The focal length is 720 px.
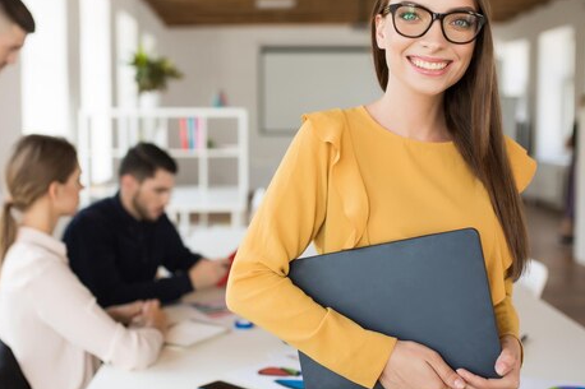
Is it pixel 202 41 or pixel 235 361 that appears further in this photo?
pixel 202 41

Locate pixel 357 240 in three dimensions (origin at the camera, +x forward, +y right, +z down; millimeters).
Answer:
(1042, 92, 66)

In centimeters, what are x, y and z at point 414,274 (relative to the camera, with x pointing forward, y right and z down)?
(101, 17, 11)

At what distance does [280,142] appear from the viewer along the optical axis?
13378mm

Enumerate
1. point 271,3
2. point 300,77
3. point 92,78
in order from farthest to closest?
point 300,77 → point 271,3 → point 92,78

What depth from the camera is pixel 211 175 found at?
13.5m

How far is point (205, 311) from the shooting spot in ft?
7.72

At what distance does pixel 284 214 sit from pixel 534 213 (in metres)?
10.4

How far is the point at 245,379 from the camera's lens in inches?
66.8

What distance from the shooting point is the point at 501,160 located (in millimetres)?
1144

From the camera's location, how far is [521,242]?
1134 millimetres

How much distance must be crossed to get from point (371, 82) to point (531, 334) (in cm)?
1124

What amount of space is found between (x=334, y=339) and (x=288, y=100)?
12.3 meters

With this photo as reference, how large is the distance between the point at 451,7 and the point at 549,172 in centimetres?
1067

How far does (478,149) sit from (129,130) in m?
8.27

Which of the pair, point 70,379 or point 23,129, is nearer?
point 70,379

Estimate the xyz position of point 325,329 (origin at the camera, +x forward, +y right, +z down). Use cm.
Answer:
(98, 4, 18)

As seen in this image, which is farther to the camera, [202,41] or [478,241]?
[202,41]

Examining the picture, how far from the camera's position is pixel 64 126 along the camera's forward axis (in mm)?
6247

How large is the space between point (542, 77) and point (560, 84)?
303mm

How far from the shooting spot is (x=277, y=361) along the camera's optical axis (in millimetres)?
1838

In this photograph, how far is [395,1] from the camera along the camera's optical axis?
1.07 meters

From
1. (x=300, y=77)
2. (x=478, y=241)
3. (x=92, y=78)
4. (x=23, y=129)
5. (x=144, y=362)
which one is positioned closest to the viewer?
(x=478, y=241)
